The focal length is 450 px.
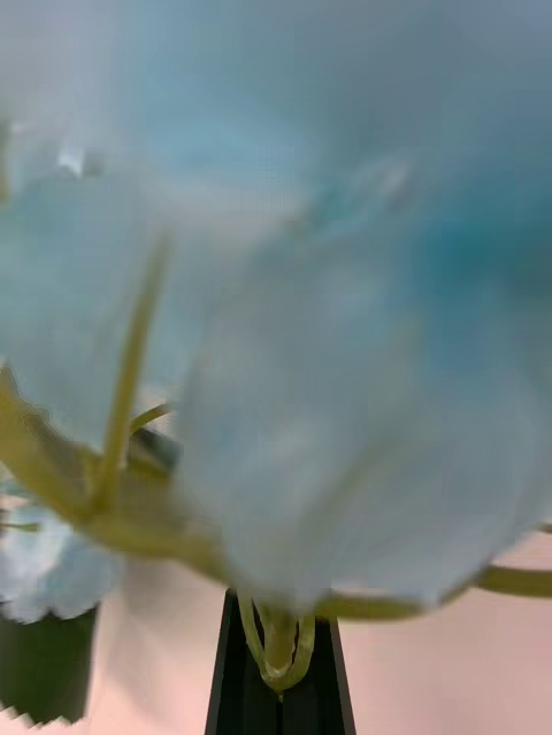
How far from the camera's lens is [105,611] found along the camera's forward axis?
23.8 centimetres

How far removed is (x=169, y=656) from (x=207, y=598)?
39 millimetres

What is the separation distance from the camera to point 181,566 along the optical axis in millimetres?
222

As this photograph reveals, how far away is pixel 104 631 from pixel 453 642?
0.17 meters

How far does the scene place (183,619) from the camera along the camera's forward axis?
0.733 ft

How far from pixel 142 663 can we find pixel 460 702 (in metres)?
0.15

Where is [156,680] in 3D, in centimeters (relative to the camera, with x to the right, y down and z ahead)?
(-5.8, 15.9, 22.8)

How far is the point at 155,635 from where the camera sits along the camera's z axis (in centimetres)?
22.9

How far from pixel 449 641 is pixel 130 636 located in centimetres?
15.7

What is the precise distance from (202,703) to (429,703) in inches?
4.24

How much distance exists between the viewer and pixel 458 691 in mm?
184

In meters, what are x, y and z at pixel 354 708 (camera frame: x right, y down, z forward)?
(0.037, 0.150, 0.197)

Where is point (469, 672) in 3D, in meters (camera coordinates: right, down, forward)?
(0.082, 0.125, 0.183)

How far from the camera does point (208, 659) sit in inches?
8.62

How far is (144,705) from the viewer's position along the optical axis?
0.23 m

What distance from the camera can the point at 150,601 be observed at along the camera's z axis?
9.03 inches

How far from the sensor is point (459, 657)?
0.18 metres
